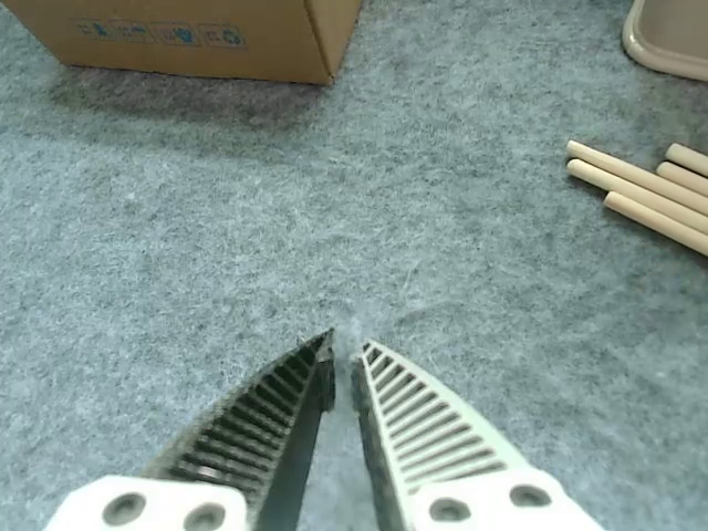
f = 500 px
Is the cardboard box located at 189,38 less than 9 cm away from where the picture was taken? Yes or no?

no

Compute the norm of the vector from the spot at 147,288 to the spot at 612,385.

about 16 cm

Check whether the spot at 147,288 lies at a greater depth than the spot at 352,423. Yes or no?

yes

